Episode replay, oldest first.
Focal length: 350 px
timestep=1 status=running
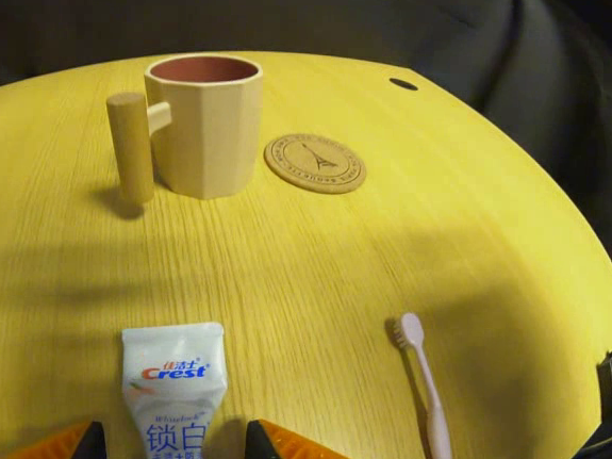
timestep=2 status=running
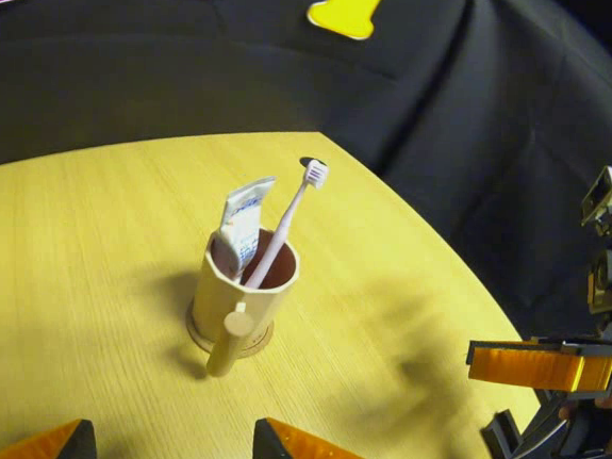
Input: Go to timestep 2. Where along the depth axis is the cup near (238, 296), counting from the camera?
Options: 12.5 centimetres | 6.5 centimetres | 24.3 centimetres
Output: 24.3 centimetres
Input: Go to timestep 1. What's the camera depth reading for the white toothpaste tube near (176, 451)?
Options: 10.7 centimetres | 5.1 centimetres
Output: 10.7 centimetres
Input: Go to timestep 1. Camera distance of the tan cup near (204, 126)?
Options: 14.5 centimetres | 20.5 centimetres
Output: 20.5 centimetres
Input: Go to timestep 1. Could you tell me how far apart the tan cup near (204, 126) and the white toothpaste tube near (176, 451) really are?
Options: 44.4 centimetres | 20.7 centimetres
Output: 20.7 centimetres
